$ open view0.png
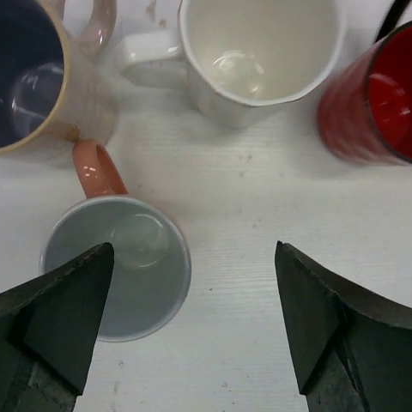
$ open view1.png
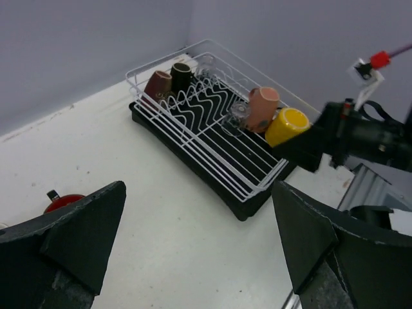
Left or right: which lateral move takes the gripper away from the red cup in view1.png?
right
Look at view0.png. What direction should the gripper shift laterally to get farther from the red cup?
left
